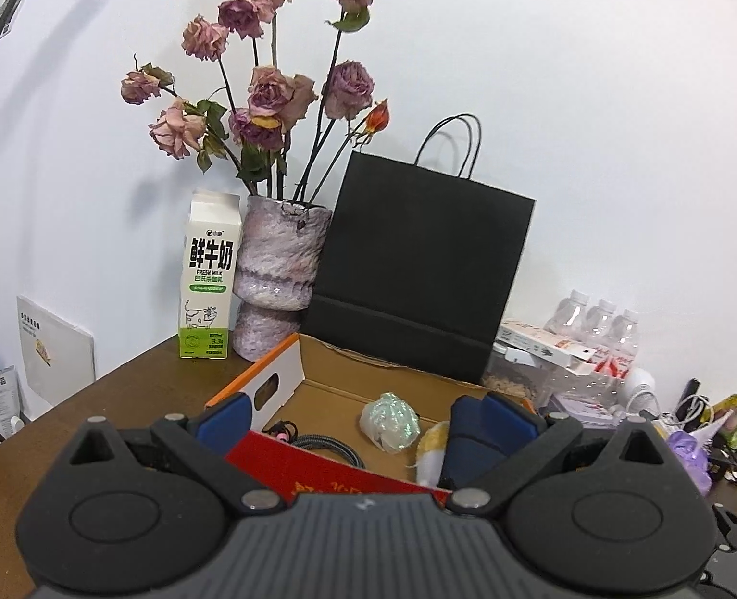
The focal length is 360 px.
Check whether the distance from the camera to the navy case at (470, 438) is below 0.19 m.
No.

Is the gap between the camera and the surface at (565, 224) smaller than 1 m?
Yes.

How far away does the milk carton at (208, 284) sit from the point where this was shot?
Approx. 0.452 m.

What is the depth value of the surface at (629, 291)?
Approx. 0.529 m.

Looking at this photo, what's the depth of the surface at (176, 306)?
Approx. 0.639 m.

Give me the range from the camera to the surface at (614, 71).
Approx. 0.443 m.

